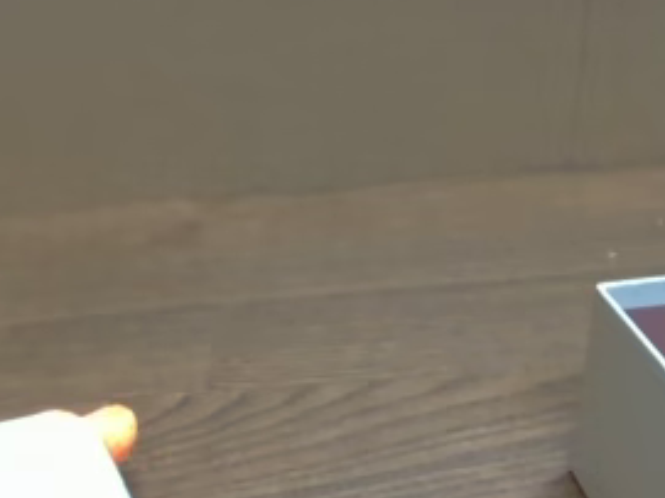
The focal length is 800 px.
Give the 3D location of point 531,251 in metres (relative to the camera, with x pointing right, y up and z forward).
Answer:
(0.127, -0.002, 0.519)

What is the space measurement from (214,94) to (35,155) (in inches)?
5.59

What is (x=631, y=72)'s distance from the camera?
60.2cm

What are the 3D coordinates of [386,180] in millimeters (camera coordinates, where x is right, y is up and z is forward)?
(41, 52, 623)

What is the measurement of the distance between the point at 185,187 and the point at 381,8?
195 mm

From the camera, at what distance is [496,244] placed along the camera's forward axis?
1.745 ft

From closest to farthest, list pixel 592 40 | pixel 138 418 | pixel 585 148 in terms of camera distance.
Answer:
pixel 138 418, pixel 592 40, pixel 585 148

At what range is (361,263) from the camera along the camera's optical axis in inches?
20.31

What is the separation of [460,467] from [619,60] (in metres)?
0.37

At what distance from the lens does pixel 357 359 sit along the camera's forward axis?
1.382 ft

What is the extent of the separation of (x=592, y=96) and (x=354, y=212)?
0.20m

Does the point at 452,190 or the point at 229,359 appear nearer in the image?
the point at 229,359

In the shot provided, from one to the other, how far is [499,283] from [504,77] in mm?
183

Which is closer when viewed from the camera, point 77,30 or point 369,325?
point 369,325

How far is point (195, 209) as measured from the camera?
602 mm

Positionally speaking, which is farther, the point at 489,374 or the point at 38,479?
the point at 489,374

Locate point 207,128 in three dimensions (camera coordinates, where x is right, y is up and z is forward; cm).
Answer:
(-9.3, 8.8, 59.0)

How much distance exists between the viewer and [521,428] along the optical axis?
368 millimetres

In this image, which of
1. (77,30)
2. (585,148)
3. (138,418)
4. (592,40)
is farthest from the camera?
(585,148)

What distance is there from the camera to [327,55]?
1.883ft

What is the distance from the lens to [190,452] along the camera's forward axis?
14.23 inches

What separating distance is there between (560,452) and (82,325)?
0.902ft

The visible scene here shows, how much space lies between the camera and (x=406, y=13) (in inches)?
22.28
